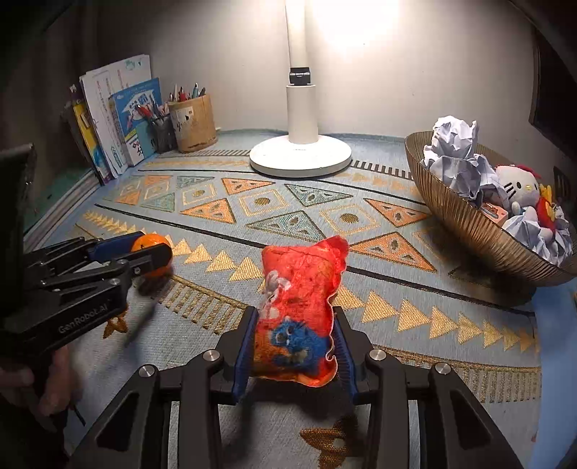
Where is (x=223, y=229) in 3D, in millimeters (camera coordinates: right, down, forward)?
(-70, -27, 221)

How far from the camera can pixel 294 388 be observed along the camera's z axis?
0.117 m

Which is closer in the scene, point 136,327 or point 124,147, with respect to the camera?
point 136,327

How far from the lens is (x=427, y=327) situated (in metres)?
0.134

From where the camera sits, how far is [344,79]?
0.286 meters

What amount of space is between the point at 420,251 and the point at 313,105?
0.267 metres

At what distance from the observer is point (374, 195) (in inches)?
9.75

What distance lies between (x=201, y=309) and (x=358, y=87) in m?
0.401

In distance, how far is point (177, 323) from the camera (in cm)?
15.0

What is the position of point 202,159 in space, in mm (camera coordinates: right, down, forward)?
(-168, -183, 371)

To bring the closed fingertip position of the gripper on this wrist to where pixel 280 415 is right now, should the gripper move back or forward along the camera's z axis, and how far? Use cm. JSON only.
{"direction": "back", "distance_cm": 2.3}

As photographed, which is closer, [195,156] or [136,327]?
[136,327]

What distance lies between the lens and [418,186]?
7.18 inches

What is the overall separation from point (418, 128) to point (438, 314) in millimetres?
328

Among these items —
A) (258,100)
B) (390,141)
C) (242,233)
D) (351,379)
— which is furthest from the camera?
(258,100)

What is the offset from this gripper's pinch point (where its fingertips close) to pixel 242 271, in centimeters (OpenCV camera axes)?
(-4.1, -2.4, 5.3)

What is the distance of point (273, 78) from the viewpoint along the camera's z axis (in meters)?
0.326

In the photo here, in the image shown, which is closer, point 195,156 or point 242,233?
point 242,233

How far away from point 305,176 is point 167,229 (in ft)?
0.604

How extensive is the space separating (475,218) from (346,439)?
6.47 inches

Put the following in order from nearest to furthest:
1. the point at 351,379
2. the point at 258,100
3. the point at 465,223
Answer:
1. the point at 351,379
2. the point at 465,223
3. the point at 258,100

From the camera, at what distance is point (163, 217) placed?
25.0 cm

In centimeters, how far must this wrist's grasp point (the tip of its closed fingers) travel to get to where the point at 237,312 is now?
4.9

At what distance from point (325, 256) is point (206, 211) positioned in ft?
0.599

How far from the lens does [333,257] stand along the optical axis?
0.122 metres

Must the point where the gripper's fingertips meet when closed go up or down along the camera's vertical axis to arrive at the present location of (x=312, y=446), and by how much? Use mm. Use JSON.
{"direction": "down", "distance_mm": 71}

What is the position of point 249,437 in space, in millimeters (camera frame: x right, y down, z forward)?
(-25, 106, 96)
